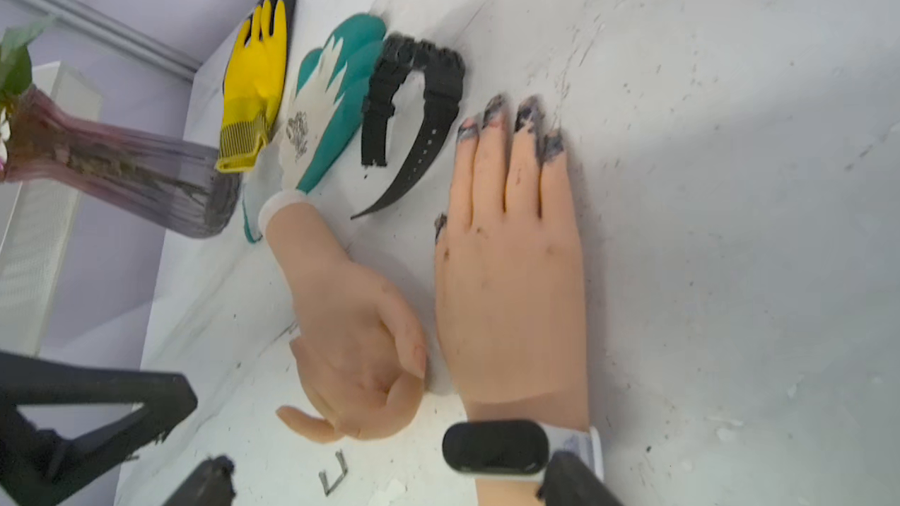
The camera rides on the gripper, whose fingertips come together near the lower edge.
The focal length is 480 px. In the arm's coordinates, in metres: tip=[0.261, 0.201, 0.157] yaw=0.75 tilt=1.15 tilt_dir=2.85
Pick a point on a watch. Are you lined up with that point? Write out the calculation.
Watch: at (498, 446)
Going straight down, the gripper lands at: (666, 469)
Offset right in the picture: about -0.040 m
Offset up in the picture: about 0.007 m
Picture right, in the arm's axes = (cos(yaw), sin(yaw)) = (cos(0.75), sin(0.75)) = (0.732, 0.682)
Picture up, in the arm's axes = (-sin(yaw), cos(yaw)) = (-0.682, 0.732)
Move = offset right * picture right + offset up * picture up = -0.040 * (0.732, 0.682) + 0.007 * (-0.682, 0.732) = (-0.034, -0.022) m
Target = tip + move = (0.261, 0.201) + (-0.034, -0.022) = (0.227, 0.179) m
Length of the move = sqrt((-0.034)^2 + (-0.022)^2) = 0.040 m
Lined up (within 0.02 m)? 0.040 >= 0.02, so no
